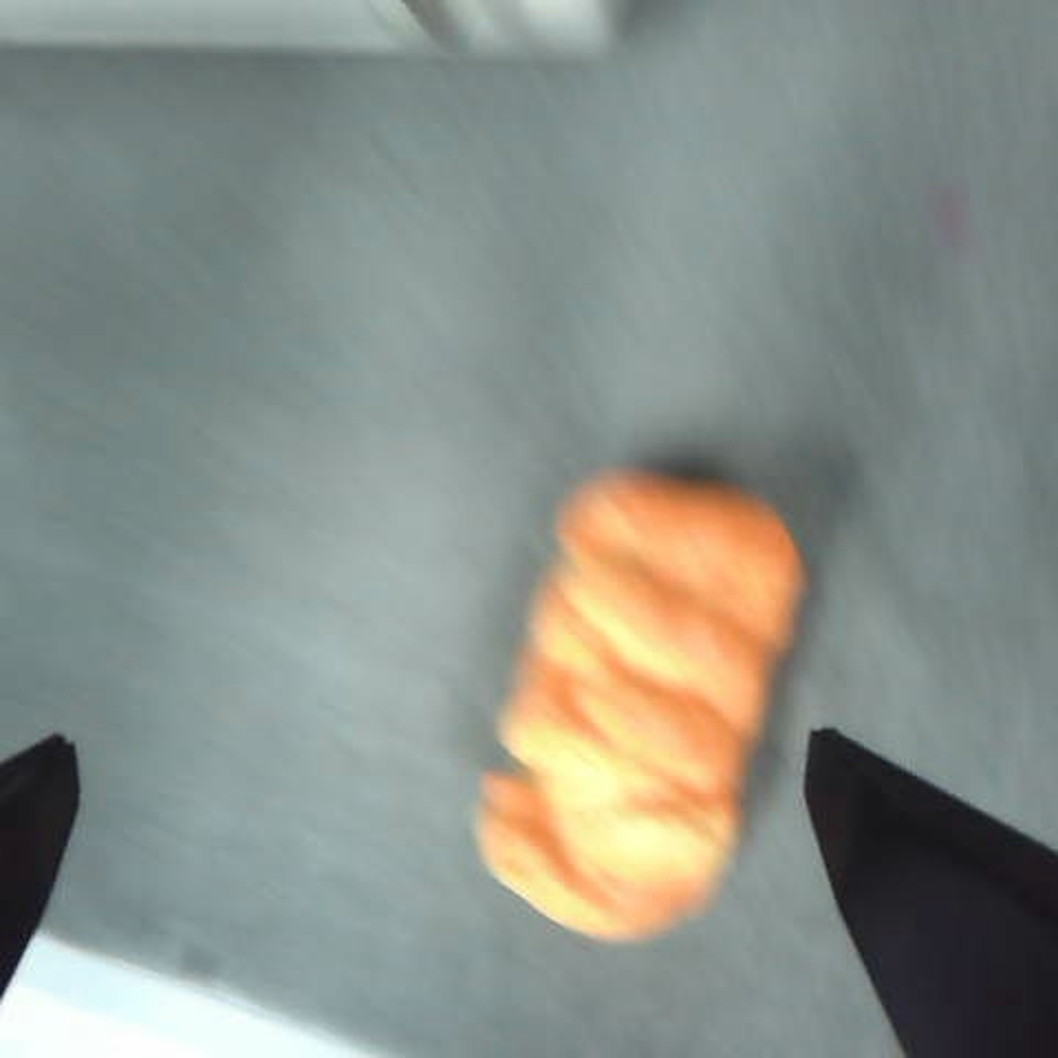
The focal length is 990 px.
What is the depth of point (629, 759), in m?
0.23
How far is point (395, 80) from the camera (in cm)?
31.3
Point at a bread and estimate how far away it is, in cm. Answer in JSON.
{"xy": [644, 702], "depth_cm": 22.9}
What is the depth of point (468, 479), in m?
0.29
